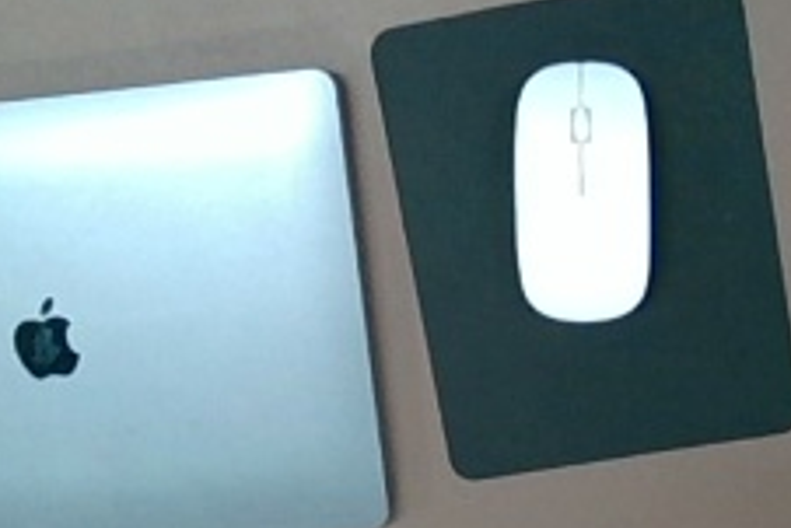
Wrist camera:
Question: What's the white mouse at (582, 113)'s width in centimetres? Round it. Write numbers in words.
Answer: six centimetres

